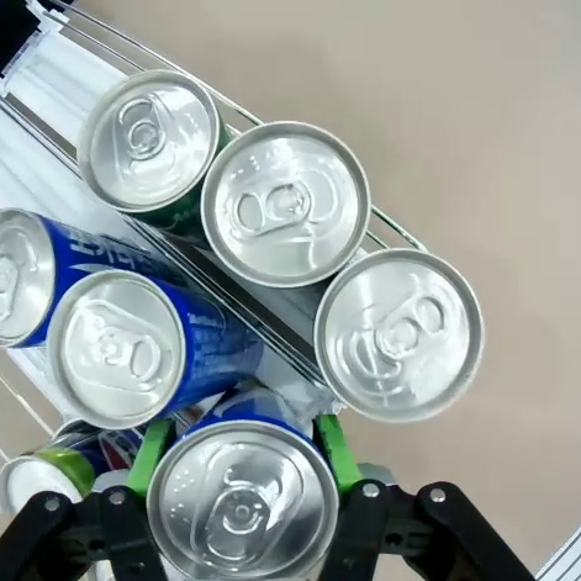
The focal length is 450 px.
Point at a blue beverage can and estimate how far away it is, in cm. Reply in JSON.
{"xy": [141, 346], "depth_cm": 13.2}
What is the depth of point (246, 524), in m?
0.105
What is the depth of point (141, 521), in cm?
9.4
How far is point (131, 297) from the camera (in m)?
0.132
